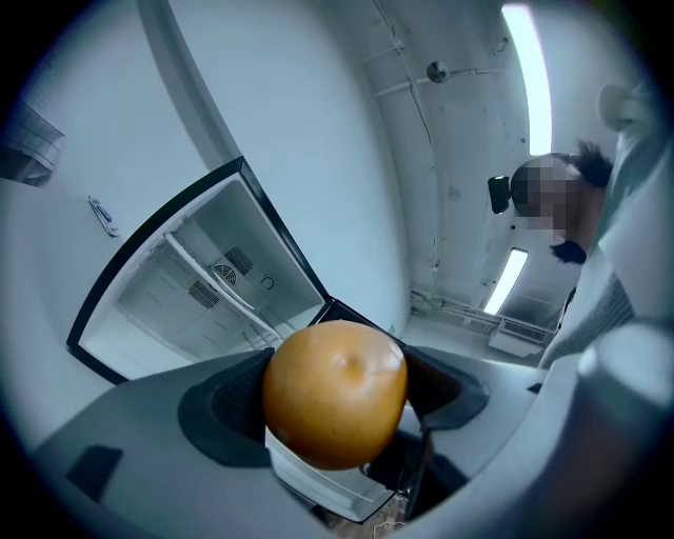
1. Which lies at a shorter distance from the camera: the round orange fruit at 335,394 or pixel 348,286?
The closer one is the round orange fruit at 335,394.
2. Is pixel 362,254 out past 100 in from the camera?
Nope
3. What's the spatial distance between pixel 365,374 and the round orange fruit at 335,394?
Around 1.9 cm, point to point.
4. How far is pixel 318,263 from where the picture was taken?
Its depth is about 118.5 cm.
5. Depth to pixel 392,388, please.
Estimated at 7.6 cm.
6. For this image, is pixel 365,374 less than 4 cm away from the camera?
Nope
